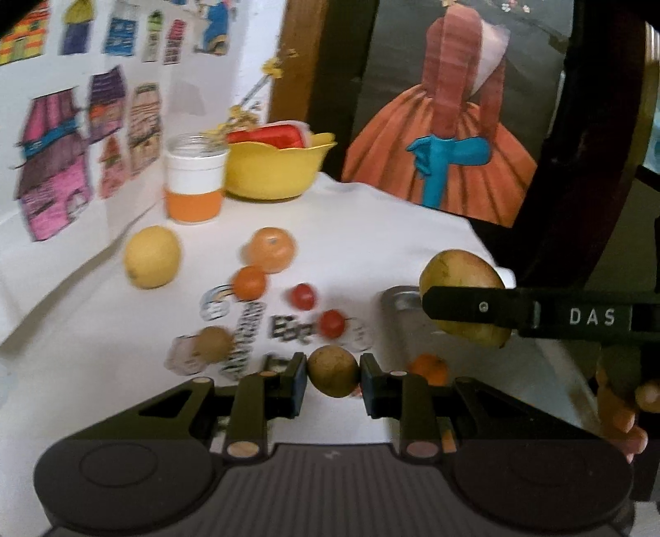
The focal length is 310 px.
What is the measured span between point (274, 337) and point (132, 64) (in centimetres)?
29.6

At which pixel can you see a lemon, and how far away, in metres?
[153, 256], 0.232 metres

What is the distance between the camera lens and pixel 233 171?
1.306 ft

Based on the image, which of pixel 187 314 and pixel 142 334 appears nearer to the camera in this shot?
pixel 142 334

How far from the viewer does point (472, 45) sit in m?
0.568

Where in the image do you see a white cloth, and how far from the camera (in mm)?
(371, 231), 434 mm

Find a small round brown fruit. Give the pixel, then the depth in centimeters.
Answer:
[333, 370], 14.4 centimeters

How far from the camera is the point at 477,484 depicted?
4.4 centimetres

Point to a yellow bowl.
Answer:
(281,169)

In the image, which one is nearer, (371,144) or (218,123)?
(218,123)

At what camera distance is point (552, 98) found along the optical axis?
2.046 feet

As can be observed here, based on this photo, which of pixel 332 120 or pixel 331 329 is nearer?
pixel 331 329

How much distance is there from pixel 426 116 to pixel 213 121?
0.555 metres

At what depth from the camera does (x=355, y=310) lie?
287 millimetres

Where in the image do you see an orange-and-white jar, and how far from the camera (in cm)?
[194,186], 33.1 cm

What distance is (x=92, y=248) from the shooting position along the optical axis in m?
0.212

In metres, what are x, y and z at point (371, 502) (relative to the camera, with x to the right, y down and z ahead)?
(0.007, 0.038, 0.043)

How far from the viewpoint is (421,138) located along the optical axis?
74.5 centimetres

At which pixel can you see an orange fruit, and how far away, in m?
(429, 368), 0.212 m

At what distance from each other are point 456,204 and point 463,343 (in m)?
0.707

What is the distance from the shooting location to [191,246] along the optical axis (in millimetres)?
323

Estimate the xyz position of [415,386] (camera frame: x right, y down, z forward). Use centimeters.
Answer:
(2.7, 3.2, 9.3)

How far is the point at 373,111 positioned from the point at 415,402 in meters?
0.799
